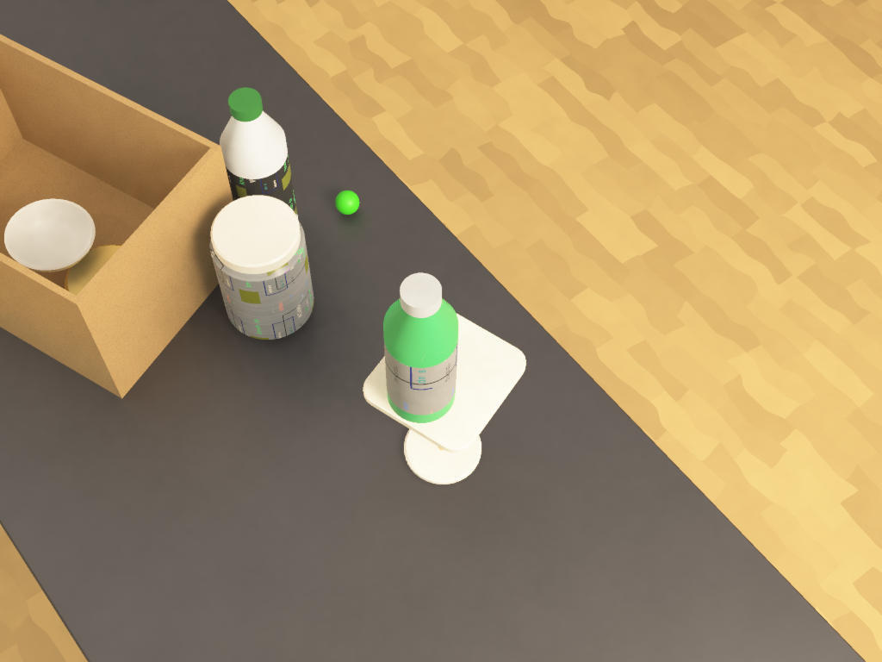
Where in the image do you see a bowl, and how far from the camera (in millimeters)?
(49, 234), 1176 millimeters

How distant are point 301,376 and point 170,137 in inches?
10.11

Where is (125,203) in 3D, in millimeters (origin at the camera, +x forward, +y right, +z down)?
(1240, -334, -134)

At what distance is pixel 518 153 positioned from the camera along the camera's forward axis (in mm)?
2182

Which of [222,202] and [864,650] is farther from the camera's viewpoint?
[864,650]

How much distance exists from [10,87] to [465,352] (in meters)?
0.57

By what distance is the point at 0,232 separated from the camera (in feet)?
4.00

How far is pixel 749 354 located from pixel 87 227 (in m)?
1.19

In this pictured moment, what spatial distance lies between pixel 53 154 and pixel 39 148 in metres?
0.02

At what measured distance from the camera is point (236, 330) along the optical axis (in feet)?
3.83

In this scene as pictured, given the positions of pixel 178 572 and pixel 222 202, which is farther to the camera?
pixel 222 202

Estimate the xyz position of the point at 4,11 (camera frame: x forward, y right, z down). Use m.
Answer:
(1.385, -0.515, -0.377)

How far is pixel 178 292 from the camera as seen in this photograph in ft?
3.70

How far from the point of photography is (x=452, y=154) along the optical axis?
2178 millimetres

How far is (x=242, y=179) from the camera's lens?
112.4cm

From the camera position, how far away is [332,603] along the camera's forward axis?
102.6 centimetres

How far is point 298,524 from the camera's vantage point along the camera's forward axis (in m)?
1.06

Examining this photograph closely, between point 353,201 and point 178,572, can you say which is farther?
point 353,201

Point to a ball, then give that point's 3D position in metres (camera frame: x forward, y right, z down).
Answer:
(347, 202), at (1.220, -0.097, -0.134)
